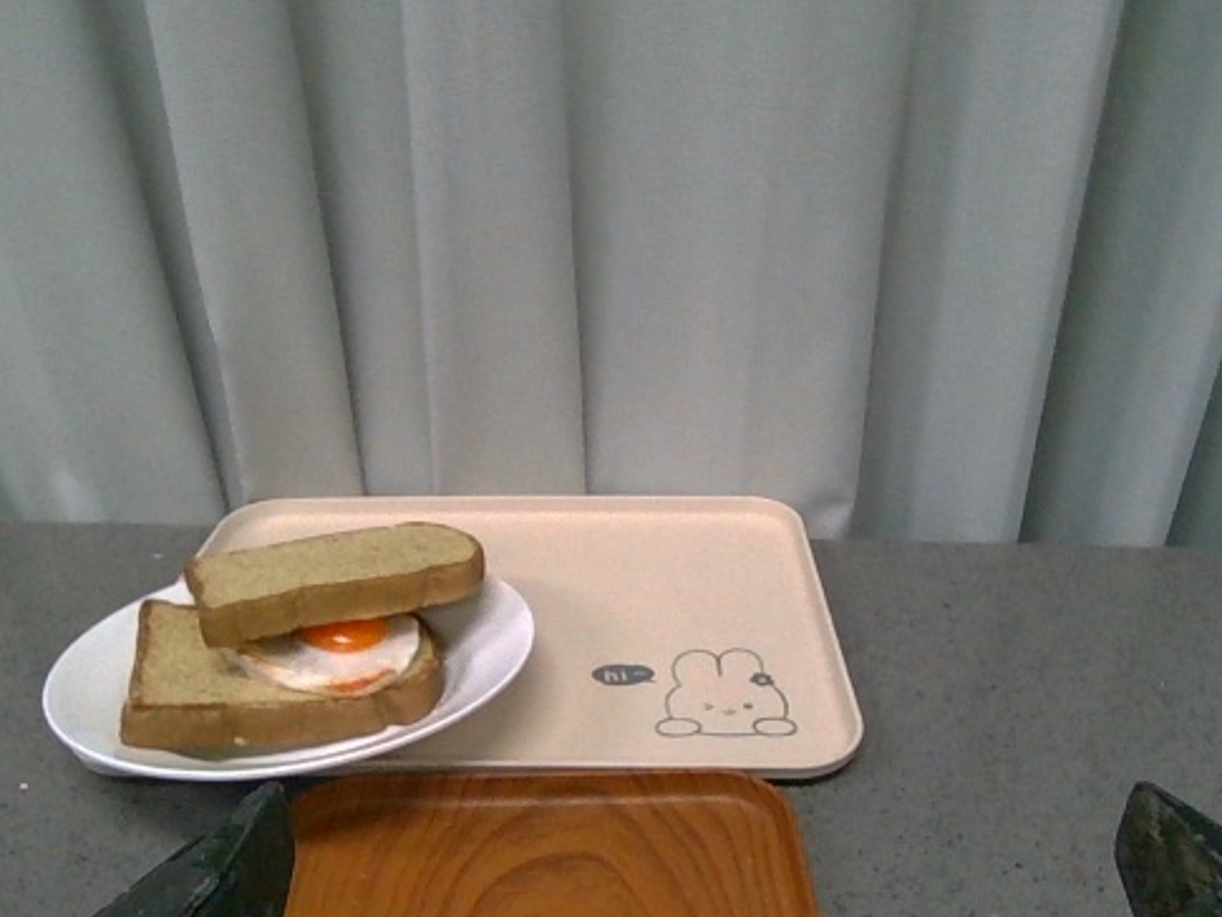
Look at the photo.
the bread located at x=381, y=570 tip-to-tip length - 130 millimetres.
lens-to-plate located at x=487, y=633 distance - 528 millimetres.
